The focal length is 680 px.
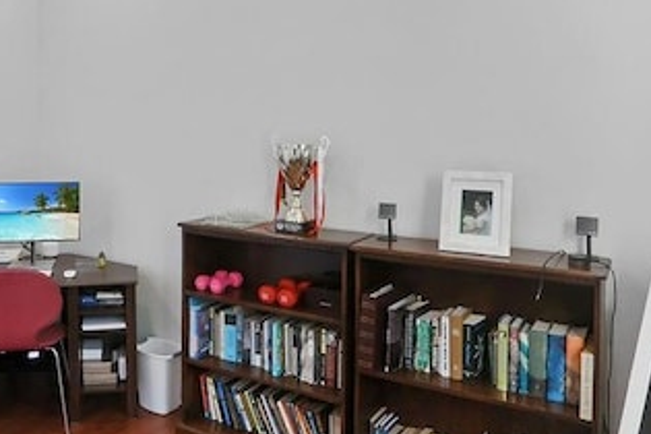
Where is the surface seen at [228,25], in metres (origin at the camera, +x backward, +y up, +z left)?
(-3.28, 0.96, 0.49)

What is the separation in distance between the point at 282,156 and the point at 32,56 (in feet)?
6.34

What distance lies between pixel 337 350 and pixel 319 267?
450 millimetres

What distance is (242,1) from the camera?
3228 millimetres

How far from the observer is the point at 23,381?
375 cm

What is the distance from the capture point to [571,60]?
2.61m

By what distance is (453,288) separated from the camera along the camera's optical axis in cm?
286

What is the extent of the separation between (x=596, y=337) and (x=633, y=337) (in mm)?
315

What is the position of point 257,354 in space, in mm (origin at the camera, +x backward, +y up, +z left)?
(-3112, -619, 322)

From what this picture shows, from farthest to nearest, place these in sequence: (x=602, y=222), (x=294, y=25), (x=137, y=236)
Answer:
(x=137, y=236)
(x=294, y=25)
(x=602, y=222)

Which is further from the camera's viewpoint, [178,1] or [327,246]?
[178,1]

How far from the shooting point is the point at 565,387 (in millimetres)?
2518

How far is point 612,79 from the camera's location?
2.56m

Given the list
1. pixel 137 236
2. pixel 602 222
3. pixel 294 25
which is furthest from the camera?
pixel 137 236

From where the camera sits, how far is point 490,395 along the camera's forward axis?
255 centimetres

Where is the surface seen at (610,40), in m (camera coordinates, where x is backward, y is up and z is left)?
(-2.55, 0.64, -1.01)

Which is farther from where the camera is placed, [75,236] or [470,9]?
[75,236]

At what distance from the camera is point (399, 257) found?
263 centimetres

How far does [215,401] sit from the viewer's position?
3232mm

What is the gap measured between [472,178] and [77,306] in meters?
1.97

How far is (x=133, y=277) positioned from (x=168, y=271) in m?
0.29

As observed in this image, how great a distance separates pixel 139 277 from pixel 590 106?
2363 mm

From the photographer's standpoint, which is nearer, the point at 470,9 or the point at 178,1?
the point at 470,9
